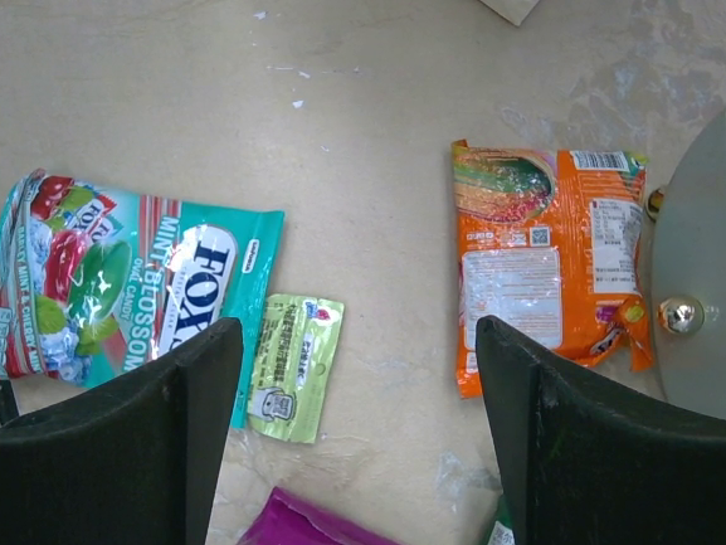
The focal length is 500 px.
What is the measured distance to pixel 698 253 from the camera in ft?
0.890

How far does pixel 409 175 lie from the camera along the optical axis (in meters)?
0.340

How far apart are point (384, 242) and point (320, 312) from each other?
6.4 cm

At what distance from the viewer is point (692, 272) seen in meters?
0.275

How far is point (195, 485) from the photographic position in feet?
0.356

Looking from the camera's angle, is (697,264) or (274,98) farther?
(274,98)

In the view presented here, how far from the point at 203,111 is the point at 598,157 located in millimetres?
266

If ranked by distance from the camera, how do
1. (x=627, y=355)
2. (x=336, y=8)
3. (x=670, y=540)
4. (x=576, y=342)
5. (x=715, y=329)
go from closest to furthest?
(x=670, y=540)
(x=715, y=329)
(x=576, y=342)
(x=627, y=355)
(x=336, y=8)

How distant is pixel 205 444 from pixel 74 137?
0.980 ft

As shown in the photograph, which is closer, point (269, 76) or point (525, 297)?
point (525, 297)

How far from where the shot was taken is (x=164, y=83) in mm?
339

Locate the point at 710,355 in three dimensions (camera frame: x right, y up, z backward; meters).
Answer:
(0.187, -0.045, -0.264)

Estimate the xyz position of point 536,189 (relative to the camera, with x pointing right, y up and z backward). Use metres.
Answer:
(0.110, 0.052, -0.311)

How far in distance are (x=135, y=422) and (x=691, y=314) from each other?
28.9cm

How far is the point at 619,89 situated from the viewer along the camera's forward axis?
14.01 inches

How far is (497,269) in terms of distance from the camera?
1.013ft

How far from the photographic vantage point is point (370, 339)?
0.324 meters

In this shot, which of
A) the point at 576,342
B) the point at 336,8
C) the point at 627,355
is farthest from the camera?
the point at 336,8

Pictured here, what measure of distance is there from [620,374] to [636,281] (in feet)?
0.229

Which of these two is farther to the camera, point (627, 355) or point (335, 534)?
point (627, 355)

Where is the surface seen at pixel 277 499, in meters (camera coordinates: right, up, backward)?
(-0.047, -0.125, -0.271)

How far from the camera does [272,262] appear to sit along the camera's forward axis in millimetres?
314

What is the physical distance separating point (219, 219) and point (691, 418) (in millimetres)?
286
